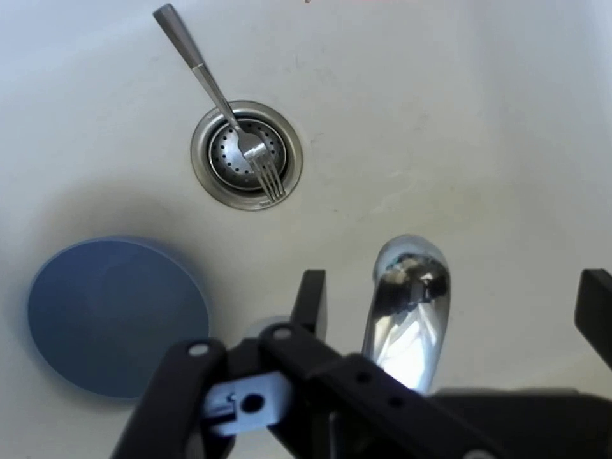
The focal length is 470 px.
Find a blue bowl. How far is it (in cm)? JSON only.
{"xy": [116, 318], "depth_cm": 50.0}
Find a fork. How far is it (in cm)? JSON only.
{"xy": [208, 83], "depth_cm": 45.9}
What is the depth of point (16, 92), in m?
0.440
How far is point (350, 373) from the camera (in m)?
0.093
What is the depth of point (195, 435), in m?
0.084
